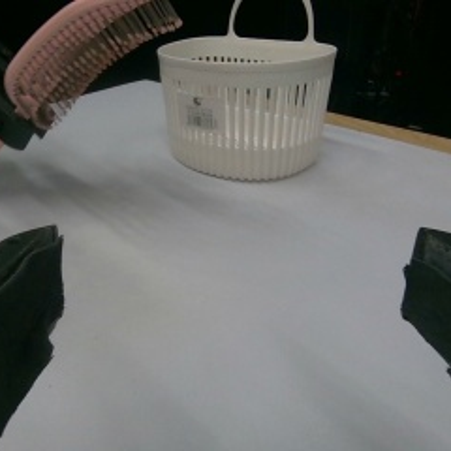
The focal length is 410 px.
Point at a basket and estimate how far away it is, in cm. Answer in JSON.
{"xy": [248, 104], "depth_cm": 31.9}
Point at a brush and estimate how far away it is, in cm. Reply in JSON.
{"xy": [76, 47], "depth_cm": 23.2}
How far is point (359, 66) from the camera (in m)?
1.782
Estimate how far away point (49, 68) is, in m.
0.239
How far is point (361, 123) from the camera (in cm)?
52.2
